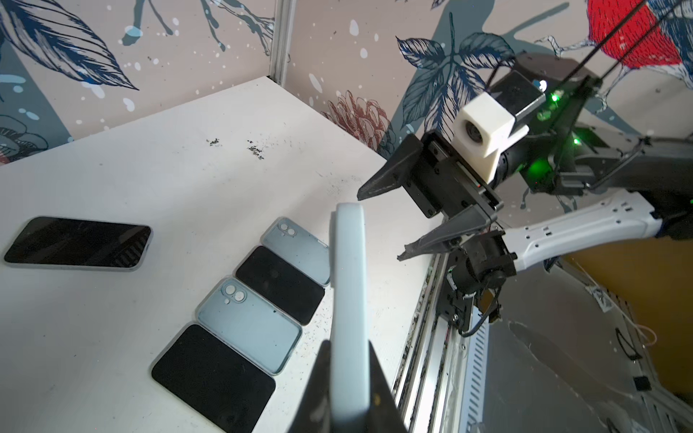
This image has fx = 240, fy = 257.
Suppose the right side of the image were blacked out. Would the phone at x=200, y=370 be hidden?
no
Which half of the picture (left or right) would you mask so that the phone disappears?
left
